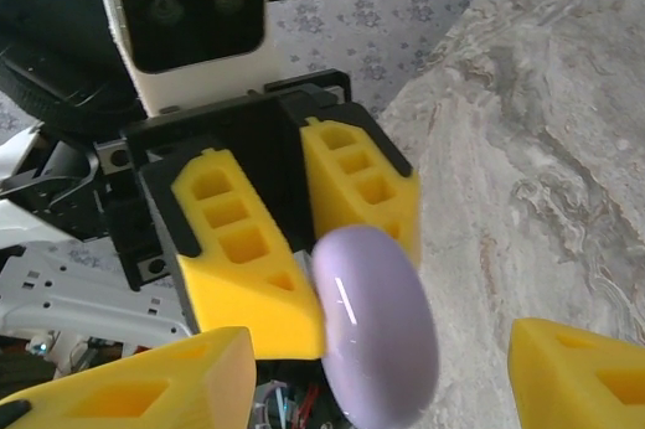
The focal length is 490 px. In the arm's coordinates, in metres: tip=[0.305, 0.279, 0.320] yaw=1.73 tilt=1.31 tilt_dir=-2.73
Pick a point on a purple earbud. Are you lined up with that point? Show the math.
Purple earbud: at (382, 349)
Where the gripper would land if lowered vertically: (403, 353)
Gap right in the picture ≈ -0.004 m
Gap up in the picture ≈ 0.002 m
Picture right, in the arm's axes = (cos(yaw), sin(yaw)) = (cos(1.73), sin(1.73)) = (-0.159, 0.987)
Picture up, in the arm's axes = (-sin(yaw), cos(yaw)) = (-0.987, -0.159)
Move = gap right * picture right + gap up * picture up = -0.004 * (-0.159, 0.987) + 0.002 * (-0.987, -0.159) = (-0.001, -0.004) m
Goal = tip + move = (0.305, 0.279) + (-0.001, -0.004) = (0.304, 0.275) m
Length of the move = sqrt((-0.001)^2 + (-0.004)^2) = 0.004 m
Lined up (within 0.02 m)? 0.004 < 0.02, so yes
